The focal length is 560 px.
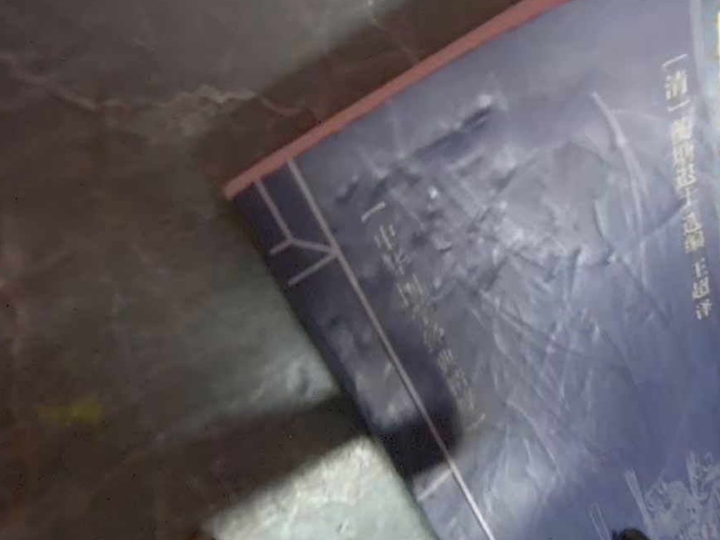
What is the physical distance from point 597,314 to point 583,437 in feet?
0.090

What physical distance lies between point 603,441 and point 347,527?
2.37 inches

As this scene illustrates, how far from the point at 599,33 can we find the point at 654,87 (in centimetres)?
1.6

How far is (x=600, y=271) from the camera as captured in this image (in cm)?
11.1

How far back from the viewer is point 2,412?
8.7 centimetres

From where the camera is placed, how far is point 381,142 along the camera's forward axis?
8.9 centimetres

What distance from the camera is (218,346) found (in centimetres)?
9.7

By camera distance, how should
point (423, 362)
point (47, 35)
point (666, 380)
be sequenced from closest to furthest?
1. point (47, 35)
2. point (423, 362)
3. point (666, 380)

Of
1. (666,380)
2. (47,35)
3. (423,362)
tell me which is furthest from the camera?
(666,380)

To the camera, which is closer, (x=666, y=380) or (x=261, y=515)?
(x=261, y=515)

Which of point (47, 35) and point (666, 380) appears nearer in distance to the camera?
point (47, 35)

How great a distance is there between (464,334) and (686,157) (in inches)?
2.18

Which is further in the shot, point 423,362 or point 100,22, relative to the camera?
point 423,362

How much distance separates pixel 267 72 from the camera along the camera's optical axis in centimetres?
9.2

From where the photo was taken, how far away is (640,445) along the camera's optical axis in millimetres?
130

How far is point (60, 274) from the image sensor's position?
0.086 meters

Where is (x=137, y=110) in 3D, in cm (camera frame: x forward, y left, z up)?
(8.5, 3.2, 2.2)

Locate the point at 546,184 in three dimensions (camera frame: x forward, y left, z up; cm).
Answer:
(10.1, -3.5, 1.5)

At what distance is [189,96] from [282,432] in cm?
5.6

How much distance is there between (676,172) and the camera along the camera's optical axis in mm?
106

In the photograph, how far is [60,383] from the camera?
0.089 m

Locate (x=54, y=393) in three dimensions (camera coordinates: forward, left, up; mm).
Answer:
(89, 44, -17)

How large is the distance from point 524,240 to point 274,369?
1.99 inches
